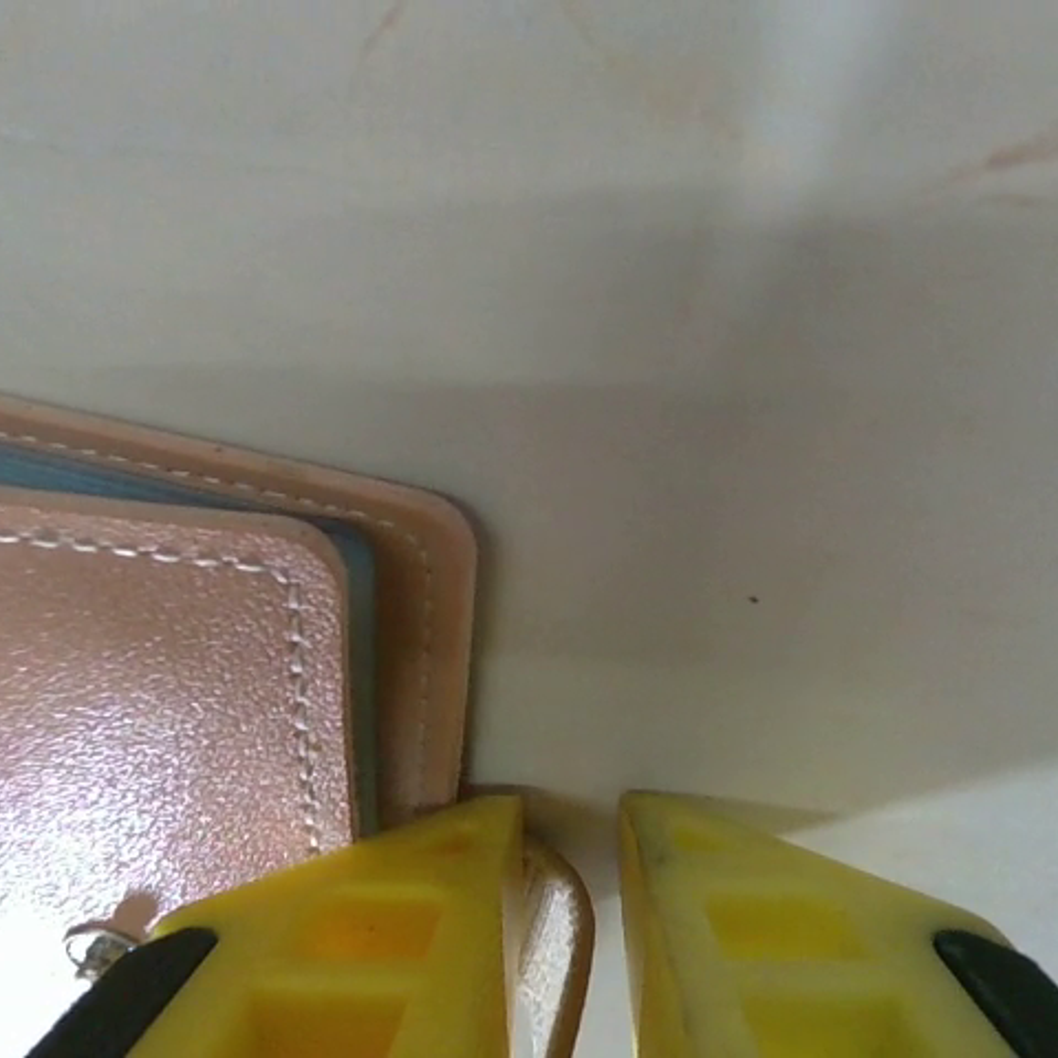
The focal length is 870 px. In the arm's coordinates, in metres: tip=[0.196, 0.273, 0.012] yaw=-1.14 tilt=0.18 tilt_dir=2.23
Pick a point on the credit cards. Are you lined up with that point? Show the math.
Credit cards: pixel (364, 664)
Going straight down, the gripper lands at: (576, 838)
Offset right in the image ≈ -0.017 m
Offset up in the image ≈ 0.028 m
Image right, in the arm's axes = (cos(yaw), sin(yaw)) = (cos(-1.14), sin(-1.14)) = (0.418, -0.909)
Image up, in the arm's axes = (-sin(yaw), cos(yaw)) = (0.909, 0.418)
Move = offset right × image right + offset up × image up = -0.017 × (0.418, -0.909) + 0.028 × (0.909, 0.418) = (0.018, 0.027) m
Goal = tip + move = (0.196, 0.273) + (0.018, 0.027) = (0.214, 0.300) m
Distance to move = √(0.018² + 0.027²) = 0.032 m
Lined up (within 0.02 m)? 0.032 ≥ 0.02, so no
